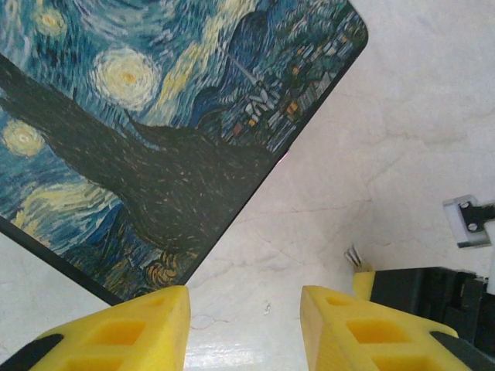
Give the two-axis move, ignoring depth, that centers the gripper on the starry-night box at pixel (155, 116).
Left 4.4 cm, up 3.7 cm
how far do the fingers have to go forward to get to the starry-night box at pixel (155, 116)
8.5 cm
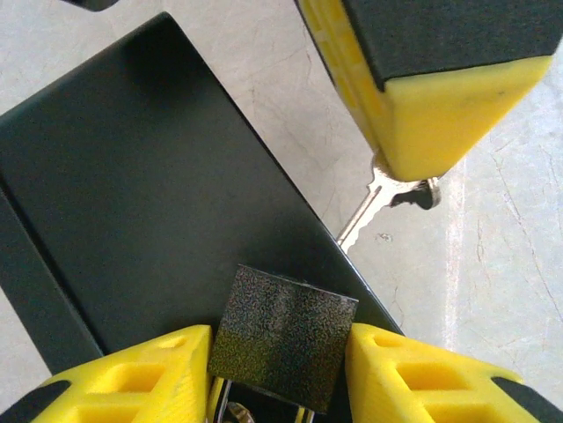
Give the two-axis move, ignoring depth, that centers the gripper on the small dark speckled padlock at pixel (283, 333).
Right 0.1 cm, up 1.0 cm
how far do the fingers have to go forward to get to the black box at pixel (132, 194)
2.4 cm
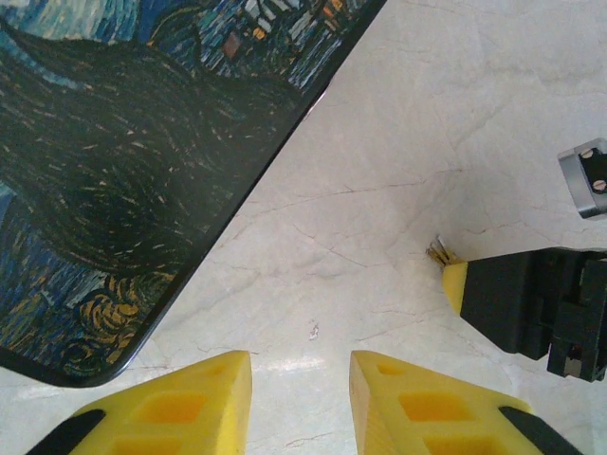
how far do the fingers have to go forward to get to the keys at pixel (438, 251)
16.9 cm
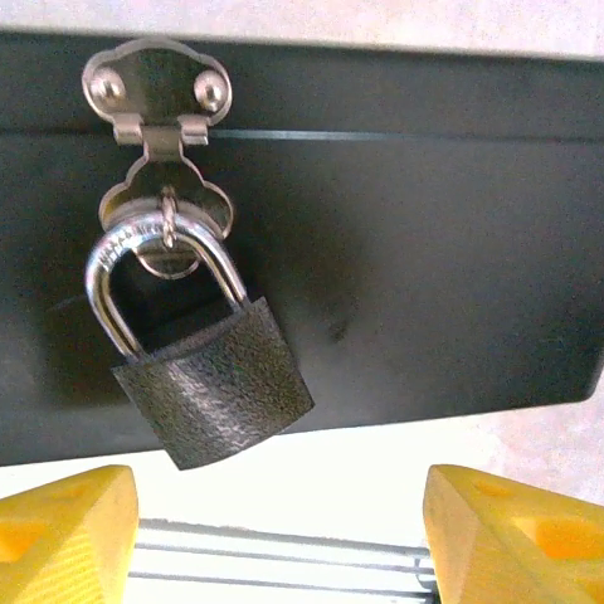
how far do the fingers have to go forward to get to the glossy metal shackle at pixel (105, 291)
1.1 cm
